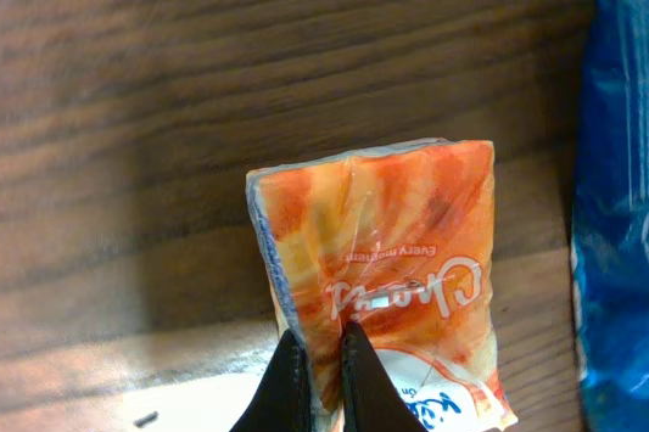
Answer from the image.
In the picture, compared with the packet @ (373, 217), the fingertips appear lower.
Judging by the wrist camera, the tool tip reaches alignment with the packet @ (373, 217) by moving up.
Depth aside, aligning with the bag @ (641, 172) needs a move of 7.4 cm to the right and 4.4 cm up.
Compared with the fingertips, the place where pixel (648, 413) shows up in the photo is lower.
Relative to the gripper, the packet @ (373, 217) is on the right.
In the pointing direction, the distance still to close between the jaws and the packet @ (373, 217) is 1.0 cm.
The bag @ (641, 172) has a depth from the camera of 8.9 cm.
